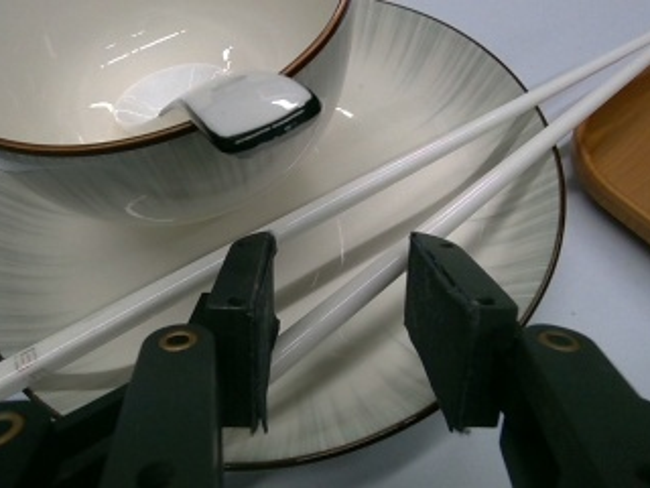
From where this photo was taken, how far away is the striped plate at <474, 92>?
A: 15.8 centimetres
B: 9.2 centimetres
C: 27.2 centimetres
A
The surface at <386, 403> and the surface at <143, 261>: which is further from the camera?
A: the surface at <386, 403>
B: the surface at <143, 261>
B
Which is closest to the camera between the surface at <214, 57> and the surface at <216, 179>?
A: the surface at <214, 57>
B: the surface at <216, 179>
B
Which sits in front relative to the camera, the surface at <620, 245> or the surface at <131, 173>?
A: the surface at <131, 173>
B: the surface at <620, 245>
A
